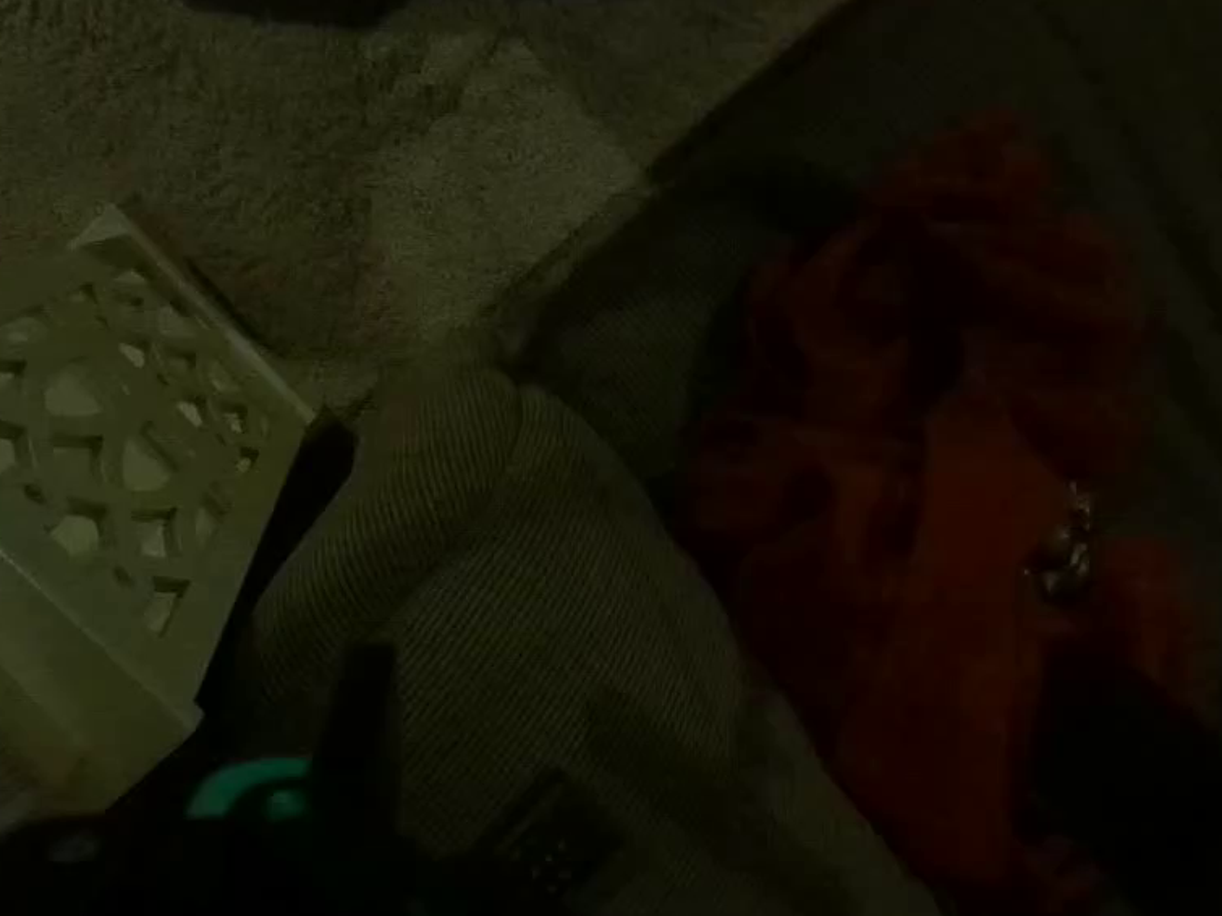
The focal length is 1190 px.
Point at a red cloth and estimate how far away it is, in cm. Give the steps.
Pixel: (915, 421)
Endpoints: (775, 676), (1132, 441)
Apparent size = √((1132 − 775)² + (676 − 441)²) = 427 px
Real size ≈ 29.3 cm
Depth = focal length × real size / apparent size = 1190 × 29.3 / 427 = 81.7 cm
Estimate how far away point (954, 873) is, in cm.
74.9
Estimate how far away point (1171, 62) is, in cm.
76.9
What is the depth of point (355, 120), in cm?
84.6
